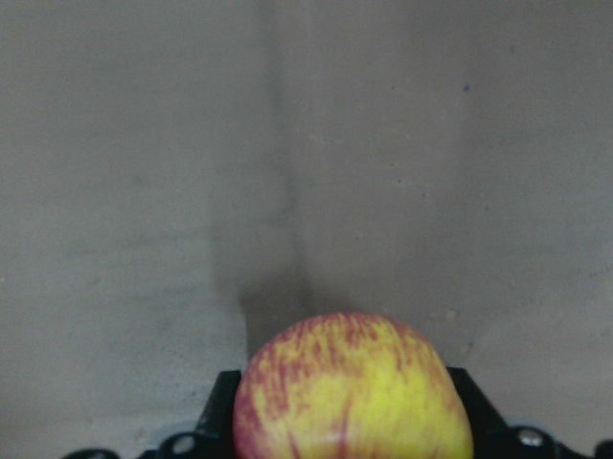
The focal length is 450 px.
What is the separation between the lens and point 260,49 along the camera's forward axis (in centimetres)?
14.1

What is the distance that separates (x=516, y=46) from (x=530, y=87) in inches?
0.54

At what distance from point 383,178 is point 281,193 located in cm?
3.4

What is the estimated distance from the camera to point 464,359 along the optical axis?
0.16 meters

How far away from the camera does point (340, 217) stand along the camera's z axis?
5.88 inches

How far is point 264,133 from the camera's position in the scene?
0.14 m

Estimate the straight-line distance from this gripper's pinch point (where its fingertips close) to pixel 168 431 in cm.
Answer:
6.5

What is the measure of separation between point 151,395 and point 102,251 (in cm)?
5.5

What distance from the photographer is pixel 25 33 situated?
140mm

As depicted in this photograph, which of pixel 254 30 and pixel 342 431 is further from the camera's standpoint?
pixel 254 30

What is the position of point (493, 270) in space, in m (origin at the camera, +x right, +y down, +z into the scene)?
(0.064, 0.013, 0.152)

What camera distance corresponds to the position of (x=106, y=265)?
152mm

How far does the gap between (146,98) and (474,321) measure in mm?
134

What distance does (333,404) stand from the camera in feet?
0.35

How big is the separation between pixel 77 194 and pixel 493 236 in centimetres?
14.1

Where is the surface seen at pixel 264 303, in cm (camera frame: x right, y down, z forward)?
(-1.5, 2.5, 15.4)

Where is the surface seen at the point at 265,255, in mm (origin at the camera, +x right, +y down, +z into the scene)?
(-14, 8, 151)

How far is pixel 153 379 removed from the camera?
158 mm

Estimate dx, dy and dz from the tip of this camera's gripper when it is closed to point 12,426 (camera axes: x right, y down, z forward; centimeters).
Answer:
(-12.0, 1.4, 0.1)

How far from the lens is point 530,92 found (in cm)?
14.3

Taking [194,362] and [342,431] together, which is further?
[194,362]

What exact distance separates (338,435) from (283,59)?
11.0cm

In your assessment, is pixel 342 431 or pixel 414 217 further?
pixel 414 217

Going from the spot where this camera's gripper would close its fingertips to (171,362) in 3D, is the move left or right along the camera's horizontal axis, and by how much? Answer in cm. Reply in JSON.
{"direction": "left", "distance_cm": 6.0}
